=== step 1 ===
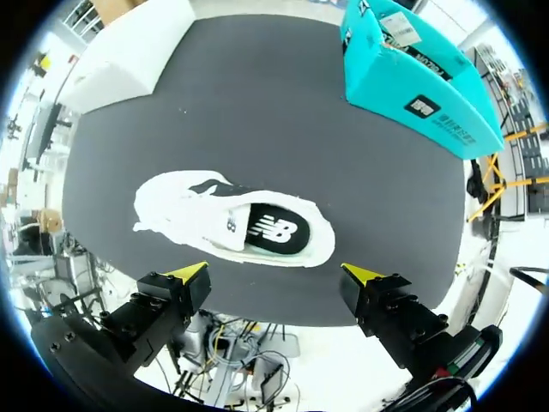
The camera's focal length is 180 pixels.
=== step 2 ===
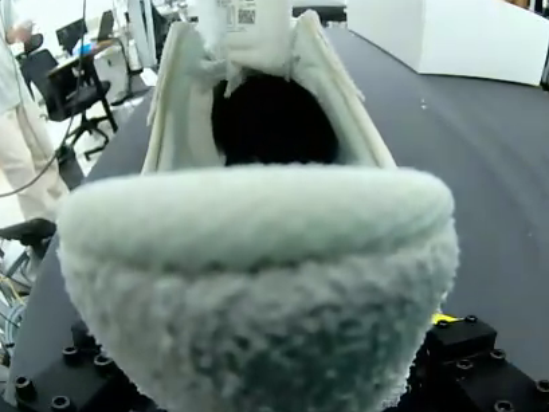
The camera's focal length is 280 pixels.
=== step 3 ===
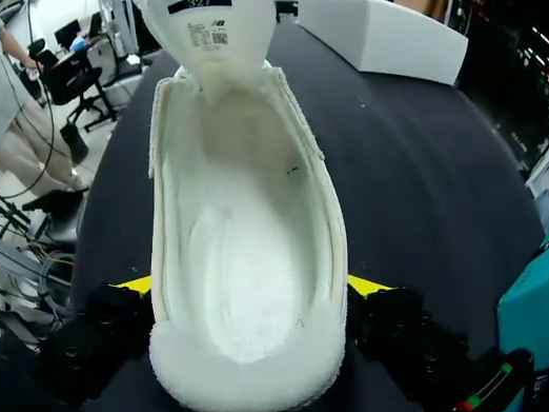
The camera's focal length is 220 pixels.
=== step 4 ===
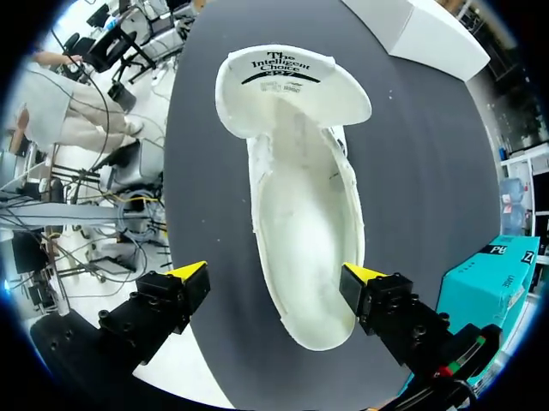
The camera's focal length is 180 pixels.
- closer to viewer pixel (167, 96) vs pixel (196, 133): Pixel (196, 133)
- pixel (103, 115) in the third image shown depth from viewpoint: 1.422 m
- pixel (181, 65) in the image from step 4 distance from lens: 0.239 m
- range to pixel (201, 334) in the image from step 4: 0.207 m
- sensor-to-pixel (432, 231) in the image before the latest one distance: 0.170 m
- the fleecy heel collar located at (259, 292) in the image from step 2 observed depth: 0.038 m
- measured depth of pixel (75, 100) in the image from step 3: 1.533 m
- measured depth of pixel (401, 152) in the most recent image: 0.199 m
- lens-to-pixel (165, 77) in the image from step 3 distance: 0.317 m
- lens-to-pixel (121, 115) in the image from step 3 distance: 0.260 m
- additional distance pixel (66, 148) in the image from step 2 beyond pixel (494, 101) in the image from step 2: 1.172 m
